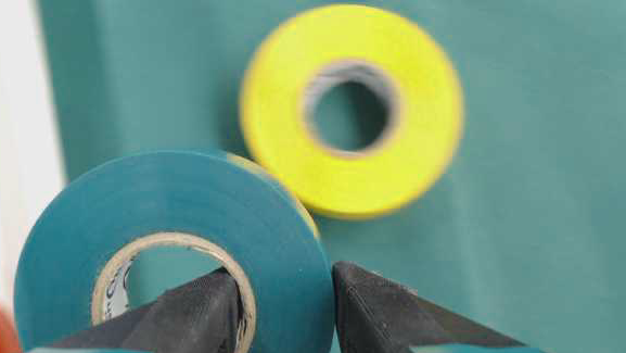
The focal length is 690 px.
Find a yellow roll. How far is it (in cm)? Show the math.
Location: (330, 46)
Opposite edges: (272, 33), (434, 181)
Size in the image = √((434 - 272)² + (181 - 33)²) = 219 px
True size ≈ 7.7 cm
Depth = focal length · true size / size in the image = 690 · 7.7 / 219 = 24.3 cm
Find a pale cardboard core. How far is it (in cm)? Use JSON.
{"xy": [109, 306], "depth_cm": 14.5}
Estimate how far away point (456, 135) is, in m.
0.26
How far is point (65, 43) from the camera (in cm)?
26.9
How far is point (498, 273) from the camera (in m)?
0.25
